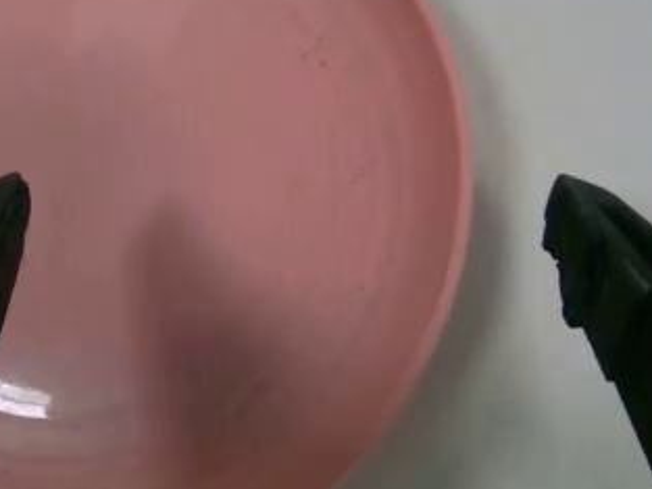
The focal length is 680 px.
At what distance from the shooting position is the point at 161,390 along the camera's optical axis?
14.2 cm

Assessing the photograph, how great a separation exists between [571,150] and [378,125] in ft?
0.136

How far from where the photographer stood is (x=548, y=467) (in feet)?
0.448

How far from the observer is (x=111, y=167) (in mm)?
153

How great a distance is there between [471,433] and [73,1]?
0.136 m

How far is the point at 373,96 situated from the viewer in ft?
0.506

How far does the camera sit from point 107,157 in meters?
0.154

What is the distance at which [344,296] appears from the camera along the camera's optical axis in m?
0.144

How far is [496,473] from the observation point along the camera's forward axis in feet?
0.447

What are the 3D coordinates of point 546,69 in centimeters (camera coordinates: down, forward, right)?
(-3.9, 15.6, 4.8)

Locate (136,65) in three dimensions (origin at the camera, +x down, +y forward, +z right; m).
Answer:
(-0.043, 0.158, -0.046)

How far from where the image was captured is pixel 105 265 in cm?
14.8

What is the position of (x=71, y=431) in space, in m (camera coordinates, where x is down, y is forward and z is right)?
(0.040, 0.140, -0.054)

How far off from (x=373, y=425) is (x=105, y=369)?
5.9cm

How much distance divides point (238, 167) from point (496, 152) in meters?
0.057

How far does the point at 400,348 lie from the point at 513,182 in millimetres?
45

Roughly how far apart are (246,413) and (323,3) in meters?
0.096

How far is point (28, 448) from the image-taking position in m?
0.139
